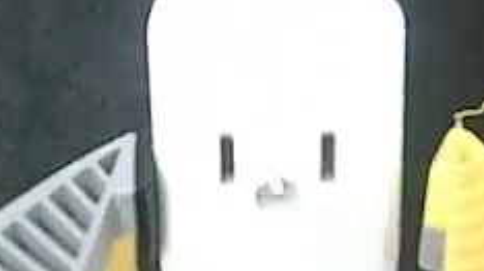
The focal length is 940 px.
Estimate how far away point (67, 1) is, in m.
0.13
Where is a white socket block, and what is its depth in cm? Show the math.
Pixel: (274, 61)
Edges: (160, 191), (400, 191)
Size in pixels = 400 − 160 = 240 px
Physical size ≈ 2.8 cm
Depth = focal length × physical size / size in pixels = 940 × 2.8 / 240 = 11.0 cm
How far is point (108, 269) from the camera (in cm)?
10.9
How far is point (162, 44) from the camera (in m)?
0.11
